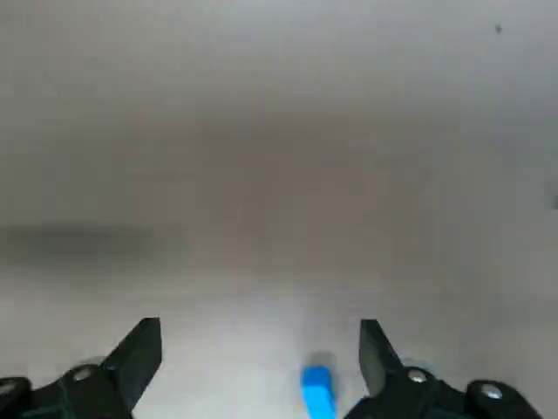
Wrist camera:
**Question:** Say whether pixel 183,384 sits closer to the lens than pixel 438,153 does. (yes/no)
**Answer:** no

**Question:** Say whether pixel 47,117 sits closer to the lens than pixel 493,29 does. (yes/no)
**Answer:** no

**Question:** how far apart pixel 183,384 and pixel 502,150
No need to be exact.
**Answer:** 311 mm

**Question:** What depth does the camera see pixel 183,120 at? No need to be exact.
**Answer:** 225 mm

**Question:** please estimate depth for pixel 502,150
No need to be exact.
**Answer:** 205 mm

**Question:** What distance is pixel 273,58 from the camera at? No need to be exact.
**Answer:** 205 mm

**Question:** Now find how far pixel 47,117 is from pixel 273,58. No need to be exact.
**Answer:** 165 mm

